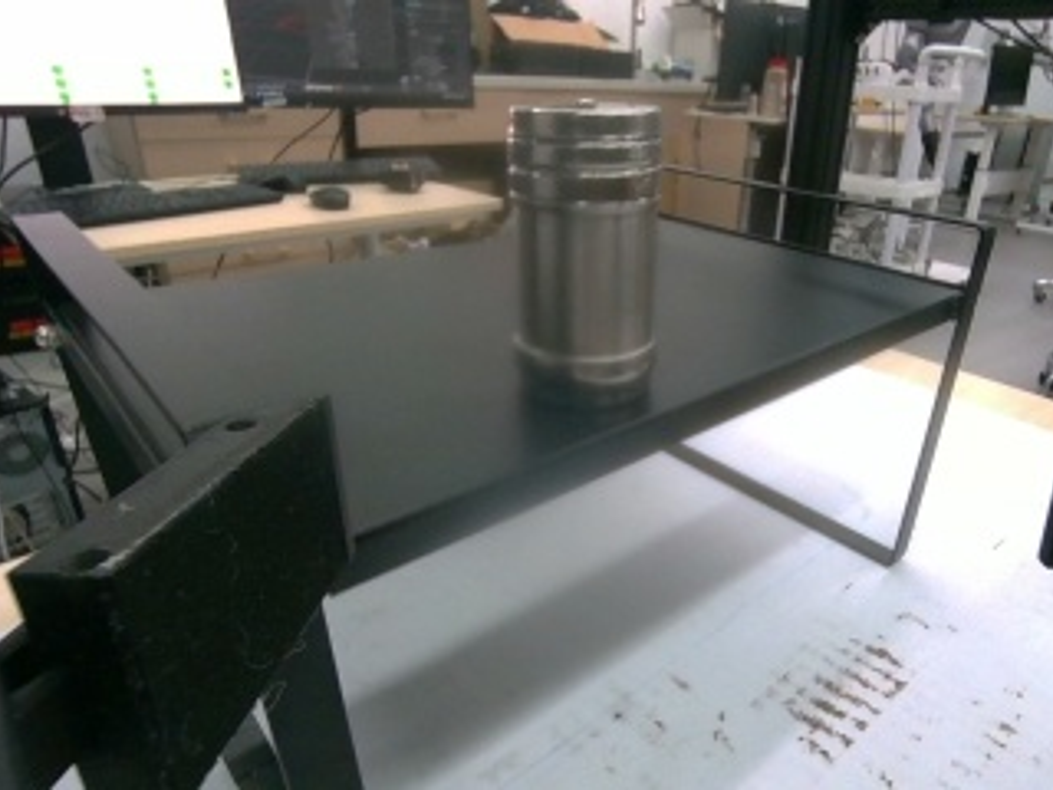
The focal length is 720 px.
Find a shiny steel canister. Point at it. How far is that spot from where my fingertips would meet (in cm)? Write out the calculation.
Where the fingertips would meet: at (686, 408), depth ~ 11.2 cm
Shiny steel canister: at (584, 146), depth ~ 17.2 cm
Forward = object depth - fingertip depth = 17.2 - 11.2 = 6.0 cm
Right of the fingertips ~ -1.9 cm
Down from the fingertips ~ -6.2 cm
Total distance = sqrt(forward**2 + right**2 + down**2) = sqrt(6.0**2 + (-1.9)**2 + (-6.2)**2) = 8.8 cm
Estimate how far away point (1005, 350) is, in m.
2.544
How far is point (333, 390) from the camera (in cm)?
20.8
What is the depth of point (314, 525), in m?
0.079
